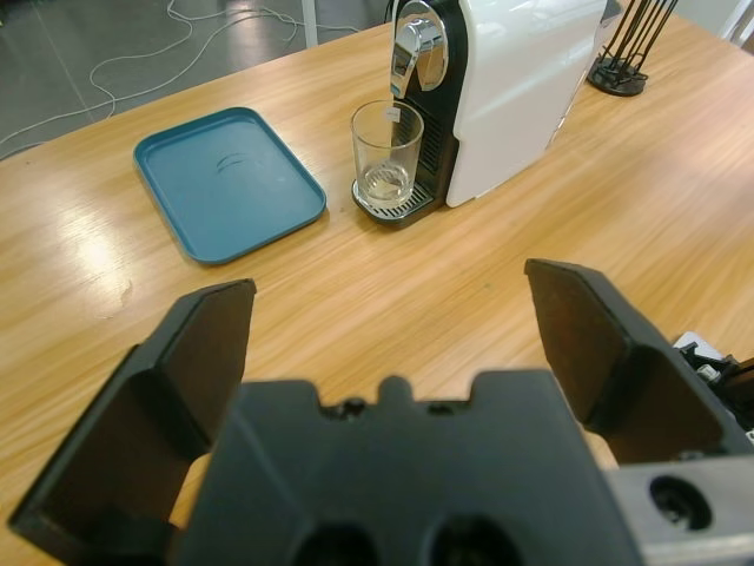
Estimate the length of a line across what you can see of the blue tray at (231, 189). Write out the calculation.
Real size: about 17.4 cm
Edge pixels: (162, 213), (289, 149)
Size in the image = sqrt((289 - 162)^2 + (213 - 149)^2) = 142 px
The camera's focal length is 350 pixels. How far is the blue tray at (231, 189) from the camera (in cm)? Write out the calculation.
Depth = focal length * real size / size in the image = 350 * 17.4 / 142 = 42.9 cm
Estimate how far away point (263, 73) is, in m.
0.552
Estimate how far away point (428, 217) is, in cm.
43.0
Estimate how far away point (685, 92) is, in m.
0.597
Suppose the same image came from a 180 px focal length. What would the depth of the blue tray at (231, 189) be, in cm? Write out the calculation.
Depth = focal length * real size / size in the image = 180 * 17.4 / 142 = 22.1 cm
